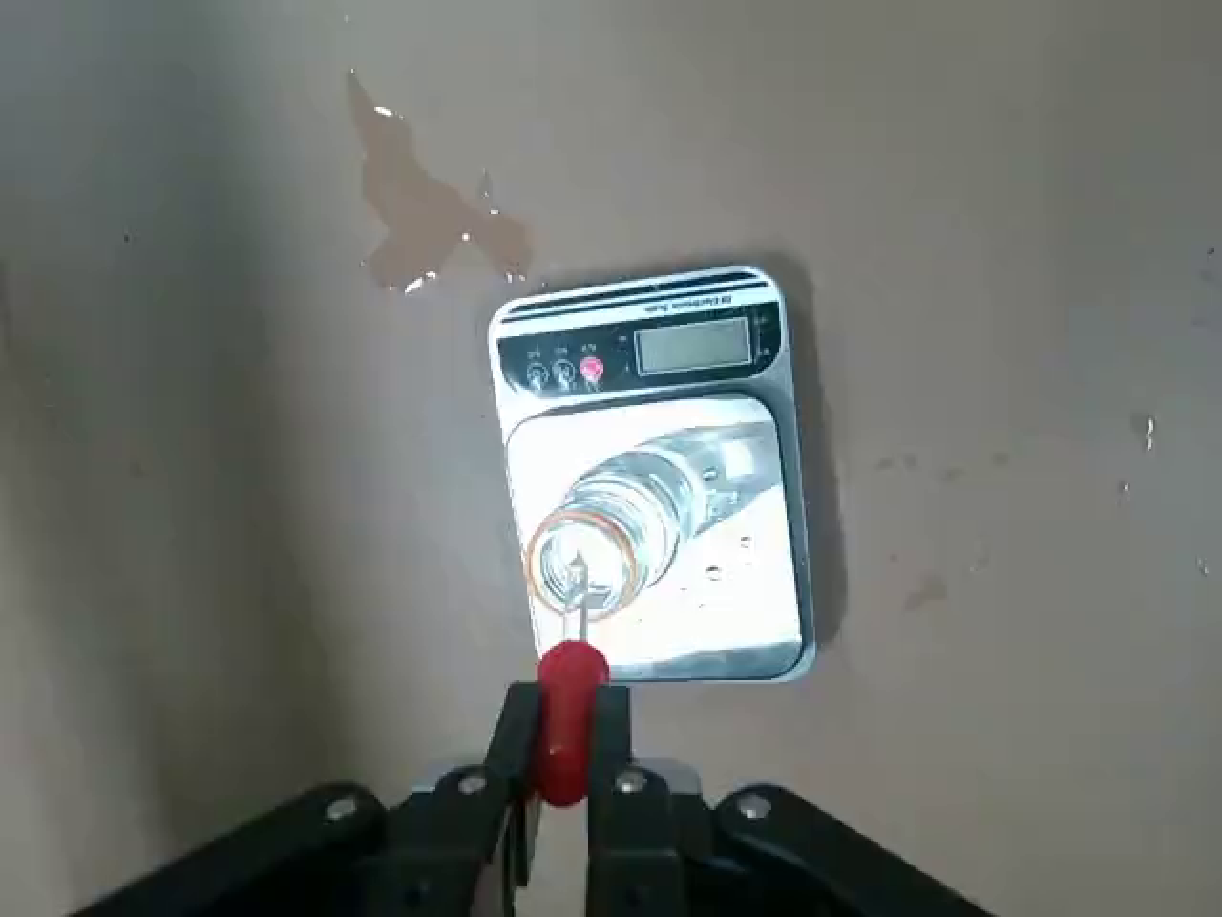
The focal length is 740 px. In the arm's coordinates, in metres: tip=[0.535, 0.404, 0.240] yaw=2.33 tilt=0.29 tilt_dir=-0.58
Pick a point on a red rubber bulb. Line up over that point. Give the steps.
Red rubber bulb: at (575, 667)
Where the gripper would land: (715, 501)
Gap right in the image ≈ 0.000 m
Gap up in the image ≈ 0.011 m (measured in the arm's xy plane; from this camera angle, the point appears below the landing spot)
Image right, in the arm's axes = (cos(yaw), sin(yaw)) = (cos(2.33), sin(2.33)) = (-0.688, 0.725)
Image up, in the arm's axes = (-sin(yaw), cos(yaw)) = (-0.725, -0.688)
Move = gap right × image right + gap up × image up = 0.000 × (-0.688, 0.725) + 0.011 × (-0.725, -0.688) = (-0.008, -0.008) m
New position = tip + move = (0.535, 0.404) + (-0.008, -0.008) = (0.527, 0.396) m
Distance to move = √((-0.008)² + (-0.008)²) = 0.011 m
Lined up before moving (within 0.02 m)? 0.011 < 0.02, so yes
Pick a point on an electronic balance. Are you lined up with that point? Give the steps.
Electronic balance: at (646, 411)
Where the gripper would land: (715, 501)
Gap right in the image ≈ -0.035 m
Gap up in the image ≈ 0.042 m
Image right, in the arm's axes = (cos(yaw), sin(yaw)) = (cos(2.33), sin(2.33)) = (-0.688, 0.725)
Image up, in the arm's axes = (-sin(yaw), cos(yaw)) = (-0.725, -0.688)
Move = gap right × image right + gap up × image up = -0.035 × (-0.688, 0.725) + 0.042 × (-0.725, -0.688) = (-0.006, -0.054) m
New position = tip + move = (0.535, 0.404) + (-0.006, -0.054) = (0.529, 0.350) m
Distance to move = √((-0.006)² + (-0.054)²) = 0.054 m
Lined up (within 0.02 m)? 0.054 ≥ 0.02, so no
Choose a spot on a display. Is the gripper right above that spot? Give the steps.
Display: at (707, 344)
Where the gripper would land: (715, 501)
Gap right in the image ≈ -0.007 m
Gap up in the image ≈ 0.073 m
Image right, in the arm's axes = (cos(yaw), sin(yaw)) = (cos(2.33), sin(2.33)) = (-0.688, 0.725)
Image up, in the arm's axes = (-sin(yaw), cos(yaw)) = (-0.725, -0.688)
Move = gap right × image right + gap up × image up = -0.007 × (-0.688, 0.725) + 0.073 × (-0.725, -0.688) = (-0.048, -0.055) m
New position = tip + move = (0.535, 0.404) + (-0.048, -0.055) = (0.487, 0.349) m
Distance to move = √((-0.048)² + (-0.055)²) = 0.073 m
Lined up (within 0.02 m)? 0.073 ≥ 0.02, so no
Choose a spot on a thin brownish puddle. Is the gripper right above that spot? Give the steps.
Thin brownish puddle: at (426, 214)
Where the gripper would land: (715, 501)
Gap right in the image ≈ -0.161 m
Gap up in the image ≈ 0.142 m
Image right, in the arm's axes = (cos(yaw), sin(yaw)) = (cos(2.33), sin(2.33)) = (-0.688, 0.725)
Image up, in the arm's axes = (-sin(yaw), cos(yaw)) = (-0.725, -0.688)
Move = gap right × image right + gap up × image up = -0.161 × (-0.688, 0.725) + 0.142 × (-0.725, -0.688) = (0.008, -0.214) m
New position = tip + move = (0.535, 0.404) + (0.008, -0.214) = (0.543, 0.190) m
Distance to move = √(0.008² + (-0.214)²) = 0.214 m
Lined up (within 0.02 m)? 0.214 ≥ 0.02, so no
